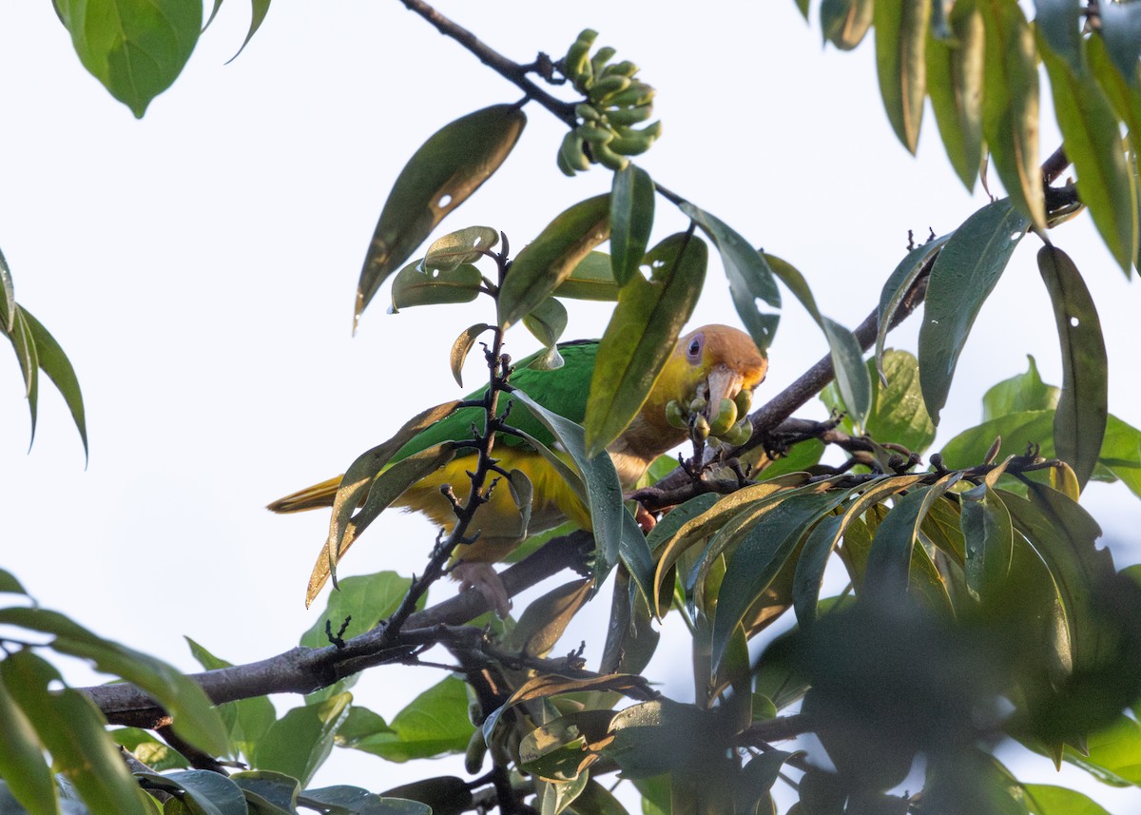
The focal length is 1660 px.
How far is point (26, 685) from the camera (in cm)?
62.0
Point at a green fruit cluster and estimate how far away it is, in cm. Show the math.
Position in the image: (605, 109)
Endpoints: (595, 31), (611, 169)
Span in pixels = sqrt((611 - 595)^2 + (169 - 31)^2) = 139 px
True span: about 5.5 cm
Depth = focal length * true span / span in pixels = 1660 * 5.5 / 139 = 65.7 cm
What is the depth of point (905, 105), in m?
0.625
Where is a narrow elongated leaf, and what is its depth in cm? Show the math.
Position in the image: (1077, 365)
Endpoints: (1059, 249), (1089, 479)
Span in pixels = sqrt((1089 - 1059)^2 + (479 - 249)^2) = 232 px
True span: about 11.0 cm
Depth = focal length * true span / span in pixels = 1660 * 11.0 / 232 = 78.7 cm
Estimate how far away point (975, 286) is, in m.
0.765
